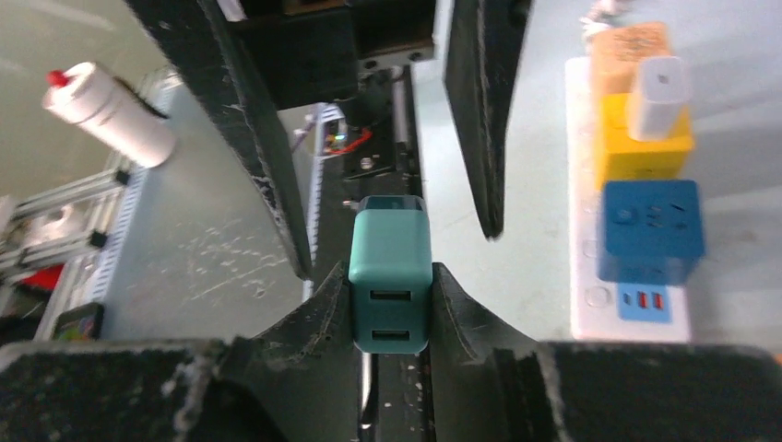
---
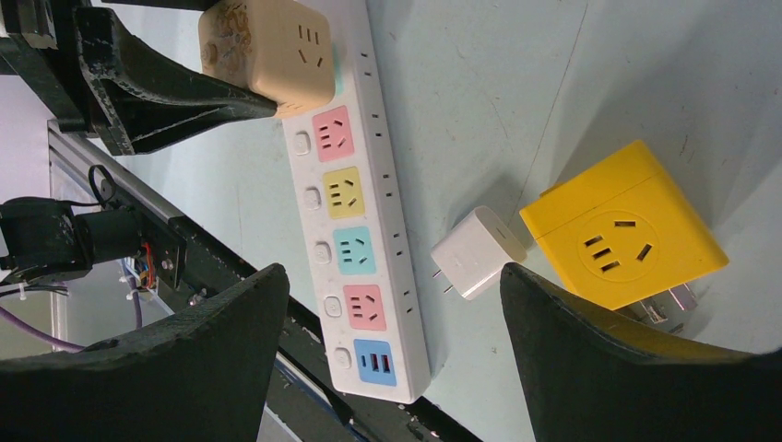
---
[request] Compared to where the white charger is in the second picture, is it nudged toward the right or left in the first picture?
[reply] right
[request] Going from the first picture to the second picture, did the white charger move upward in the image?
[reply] no
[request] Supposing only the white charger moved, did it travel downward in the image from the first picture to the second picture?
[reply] yes
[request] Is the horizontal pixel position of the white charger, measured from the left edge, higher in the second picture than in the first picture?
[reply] no
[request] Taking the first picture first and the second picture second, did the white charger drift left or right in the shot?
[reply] left
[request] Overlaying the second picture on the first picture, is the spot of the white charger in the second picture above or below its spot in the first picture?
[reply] below
